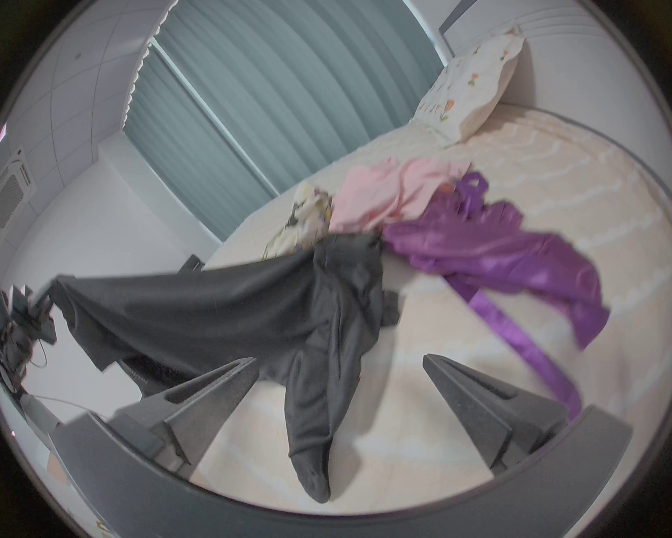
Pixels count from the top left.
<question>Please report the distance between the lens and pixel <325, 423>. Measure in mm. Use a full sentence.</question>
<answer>Seen from the camera, pixel <325, 423> lies at a depth of 124 millimeters.</answer>
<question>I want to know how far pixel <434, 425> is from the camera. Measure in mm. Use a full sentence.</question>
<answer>The estimated depth of pixel <434, 425> from the camera is 98 millimeters.</answer>
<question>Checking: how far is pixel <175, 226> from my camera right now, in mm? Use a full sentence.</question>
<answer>Pixel <175, 226> sits 2087 millimeters from the camera.</answer>
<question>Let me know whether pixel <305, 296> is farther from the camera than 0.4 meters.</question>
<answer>No.</answer>
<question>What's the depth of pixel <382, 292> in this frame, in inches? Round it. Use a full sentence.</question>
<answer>The range from the camera to pixel <382, 292> is 7 inches.</answer>
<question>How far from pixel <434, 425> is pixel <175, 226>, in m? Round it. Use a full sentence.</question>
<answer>A straight line from pixel <175, 226> to pixel <434, 425> would be 3.22 meters long.</answer>
